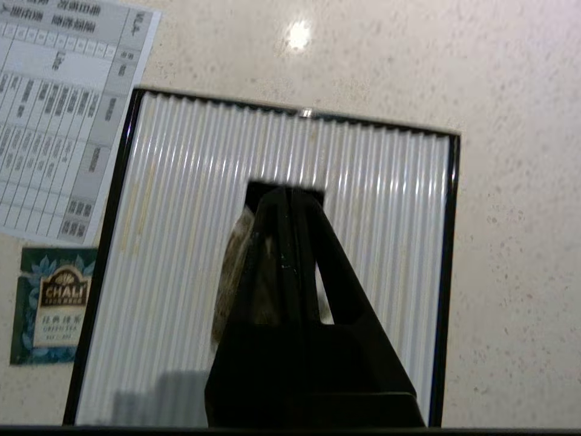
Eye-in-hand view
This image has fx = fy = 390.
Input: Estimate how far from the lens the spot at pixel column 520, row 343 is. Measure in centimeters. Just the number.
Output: 30.5
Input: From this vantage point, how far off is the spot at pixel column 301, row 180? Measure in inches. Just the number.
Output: 6.3
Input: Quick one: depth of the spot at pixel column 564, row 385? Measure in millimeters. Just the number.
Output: 304
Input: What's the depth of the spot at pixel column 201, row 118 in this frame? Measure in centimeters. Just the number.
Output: 16.0
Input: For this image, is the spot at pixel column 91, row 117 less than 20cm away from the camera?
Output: no
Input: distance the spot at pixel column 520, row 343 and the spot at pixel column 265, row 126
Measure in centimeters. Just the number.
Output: 26.4
